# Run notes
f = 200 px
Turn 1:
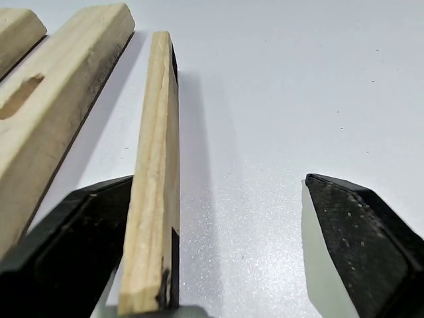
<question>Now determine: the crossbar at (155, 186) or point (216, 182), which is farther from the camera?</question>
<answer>point (216, 182)</answer>
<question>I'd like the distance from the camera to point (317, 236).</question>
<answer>3.5 inches</answer>
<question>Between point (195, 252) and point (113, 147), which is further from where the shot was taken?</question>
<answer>point (113, 147)</answer>
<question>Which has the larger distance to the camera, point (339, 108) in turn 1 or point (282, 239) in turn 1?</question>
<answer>point (339, 108) in turn 1</answer>
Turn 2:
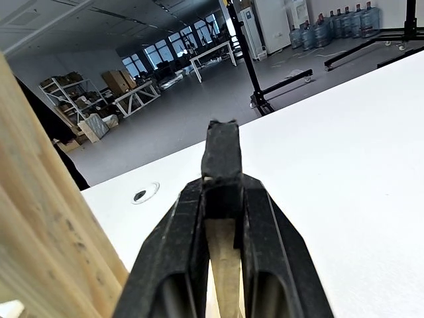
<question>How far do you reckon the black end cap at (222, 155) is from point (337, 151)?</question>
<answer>9.7 inches</answer>
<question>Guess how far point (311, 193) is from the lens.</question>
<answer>8.9 inches</answer>
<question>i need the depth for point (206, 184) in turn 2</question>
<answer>2.6 inches</answer>
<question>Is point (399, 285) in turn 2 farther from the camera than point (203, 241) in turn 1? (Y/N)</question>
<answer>Y</answer>
